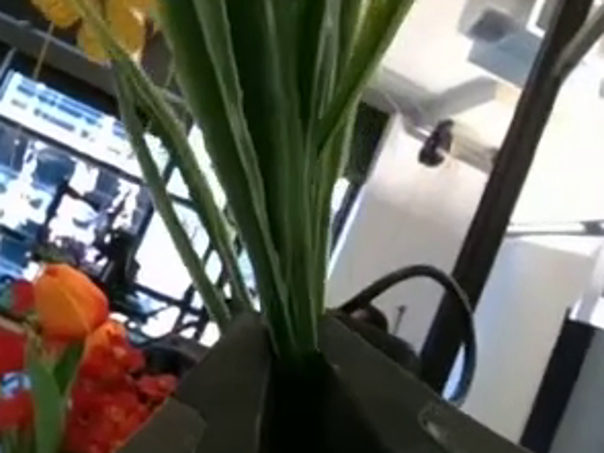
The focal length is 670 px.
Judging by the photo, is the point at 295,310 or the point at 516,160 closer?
the point at 295,310

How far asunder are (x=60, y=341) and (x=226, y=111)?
31.2 cm

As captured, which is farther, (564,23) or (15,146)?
(15,146)

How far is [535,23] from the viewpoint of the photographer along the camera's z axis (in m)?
3.018

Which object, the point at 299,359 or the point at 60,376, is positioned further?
the point at 60,376

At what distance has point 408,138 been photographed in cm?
463.9

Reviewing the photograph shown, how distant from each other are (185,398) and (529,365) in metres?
4.237

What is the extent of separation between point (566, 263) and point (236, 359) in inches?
174.72

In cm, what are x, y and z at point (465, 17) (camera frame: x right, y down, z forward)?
(76.9, -100.0, 328.4)

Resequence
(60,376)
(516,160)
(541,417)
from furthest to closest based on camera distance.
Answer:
(541,417) > (516,160) > (60,376)

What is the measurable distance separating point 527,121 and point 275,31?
840 mm

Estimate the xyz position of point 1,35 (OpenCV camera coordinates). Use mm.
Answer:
(-2038, -1290, 4275)

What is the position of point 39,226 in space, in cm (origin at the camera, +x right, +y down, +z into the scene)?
(-173.0, 0.0, 419.6)

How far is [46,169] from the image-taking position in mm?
4249

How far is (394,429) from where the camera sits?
0.225ft

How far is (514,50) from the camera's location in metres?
3.189

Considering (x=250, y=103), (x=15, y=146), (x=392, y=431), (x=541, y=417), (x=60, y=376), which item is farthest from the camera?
(x=15, y=146)

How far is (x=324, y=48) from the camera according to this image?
0.300 feet

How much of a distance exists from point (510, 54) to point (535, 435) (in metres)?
1.839

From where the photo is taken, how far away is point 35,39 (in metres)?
4.340

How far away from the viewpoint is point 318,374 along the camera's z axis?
8.8 centimetres

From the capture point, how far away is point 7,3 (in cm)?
431.1

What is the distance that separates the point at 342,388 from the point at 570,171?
4098mm
